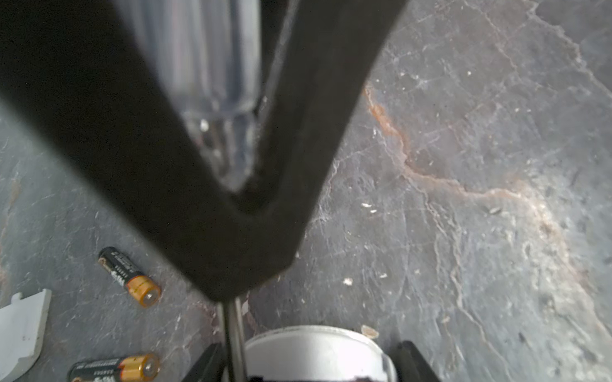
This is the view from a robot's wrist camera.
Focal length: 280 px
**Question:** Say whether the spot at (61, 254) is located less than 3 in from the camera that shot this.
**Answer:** No

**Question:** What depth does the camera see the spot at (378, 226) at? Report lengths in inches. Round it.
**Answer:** Approx. 5 in

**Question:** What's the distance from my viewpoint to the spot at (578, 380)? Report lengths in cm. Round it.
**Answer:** Approx. 8 cm

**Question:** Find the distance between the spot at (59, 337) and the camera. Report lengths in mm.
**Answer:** Approx. 149 mm

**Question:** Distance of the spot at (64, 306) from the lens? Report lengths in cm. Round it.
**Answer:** Approx. 16 cm

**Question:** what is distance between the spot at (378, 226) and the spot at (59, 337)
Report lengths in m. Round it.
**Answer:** Approx. 0.18 m

